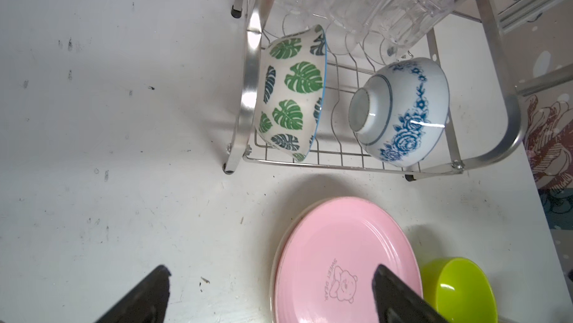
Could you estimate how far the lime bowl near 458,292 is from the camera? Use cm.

31.4 centimetres

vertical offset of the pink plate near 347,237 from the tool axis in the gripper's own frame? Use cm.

down 13.1 centimetres

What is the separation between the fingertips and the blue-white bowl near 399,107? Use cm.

20.2 centimetres

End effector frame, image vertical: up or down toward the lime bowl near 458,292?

down

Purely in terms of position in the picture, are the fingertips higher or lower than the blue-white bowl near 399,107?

lower

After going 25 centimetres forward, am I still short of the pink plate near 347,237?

no

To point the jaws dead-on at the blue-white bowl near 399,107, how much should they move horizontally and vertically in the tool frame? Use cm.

right 13.4 centimetres, then up 3.0 centimetres

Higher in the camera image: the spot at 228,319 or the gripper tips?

the gripper tips

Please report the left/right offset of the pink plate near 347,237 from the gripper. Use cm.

right 10.5 centimetres

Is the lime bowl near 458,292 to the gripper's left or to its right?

right

